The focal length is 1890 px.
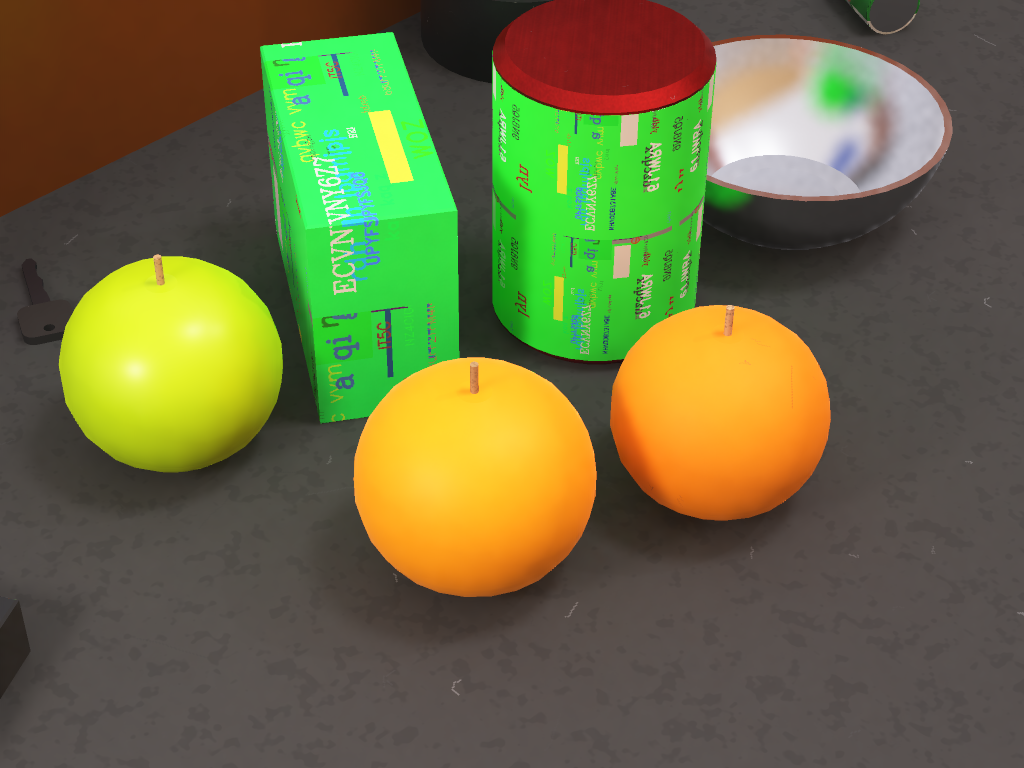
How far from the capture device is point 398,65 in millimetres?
664

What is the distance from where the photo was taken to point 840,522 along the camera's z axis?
0.61 meters

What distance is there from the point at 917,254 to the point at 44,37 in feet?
1.12

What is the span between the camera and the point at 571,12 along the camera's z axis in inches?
25.06

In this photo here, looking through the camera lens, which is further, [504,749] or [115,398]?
[115,398]

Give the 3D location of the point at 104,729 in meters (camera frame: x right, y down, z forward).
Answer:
(-0.116, 0.099, 0.539)

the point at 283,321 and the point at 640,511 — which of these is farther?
the point at 283,321

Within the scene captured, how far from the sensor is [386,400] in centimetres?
56.2

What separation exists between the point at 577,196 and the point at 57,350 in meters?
0.20

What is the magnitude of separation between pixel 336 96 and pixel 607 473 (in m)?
0.16

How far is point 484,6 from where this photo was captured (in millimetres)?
790

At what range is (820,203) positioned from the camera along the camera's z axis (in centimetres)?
66.9

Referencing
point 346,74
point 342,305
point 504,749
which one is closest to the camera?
point 504,749

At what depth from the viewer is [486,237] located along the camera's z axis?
28.55 inches

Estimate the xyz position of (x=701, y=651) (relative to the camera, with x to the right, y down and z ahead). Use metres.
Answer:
(0.057, 0.080, 0.563)

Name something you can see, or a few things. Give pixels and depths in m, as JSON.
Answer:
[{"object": "key", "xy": [42, 311], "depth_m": 0.682}, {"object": "box", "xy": [360, 218], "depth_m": 0.592}]

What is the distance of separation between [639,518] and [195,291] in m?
0.16

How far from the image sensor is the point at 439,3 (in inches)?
31.68
